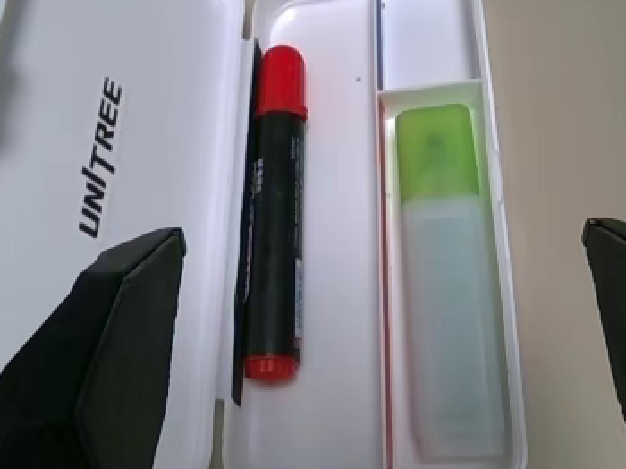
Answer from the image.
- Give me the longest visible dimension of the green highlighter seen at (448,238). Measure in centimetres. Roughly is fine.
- It measures roughly 12 cm.
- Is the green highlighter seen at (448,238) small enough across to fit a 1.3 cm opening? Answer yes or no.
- No.
